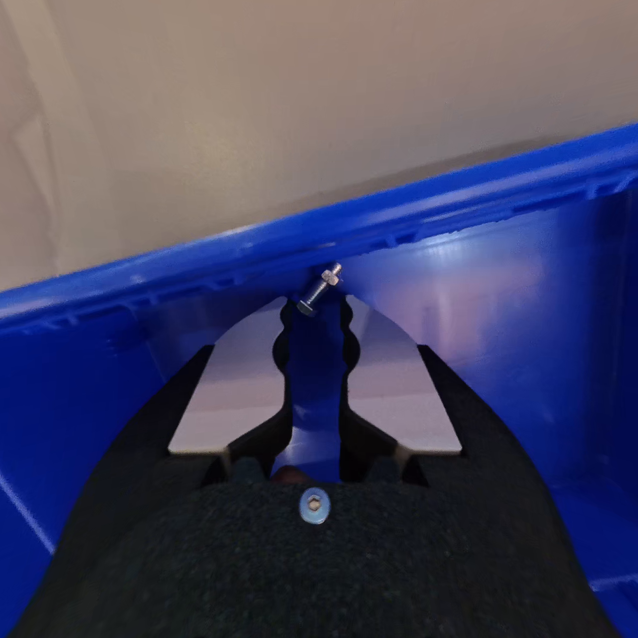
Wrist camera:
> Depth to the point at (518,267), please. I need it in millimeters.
About 140 millimeters
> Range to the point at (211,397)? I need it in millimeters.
About 75 millimeters
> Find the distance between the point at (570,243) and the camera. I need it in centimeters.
About 13.5 centimeters
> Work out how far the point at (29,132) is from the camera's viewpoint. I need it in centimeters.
About 12.9 centimeters
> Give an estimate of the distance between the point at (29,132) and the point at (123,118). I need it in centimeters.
About 4.7 centimeters
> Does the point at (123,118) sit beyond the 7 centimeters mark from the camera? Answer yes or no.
Yes
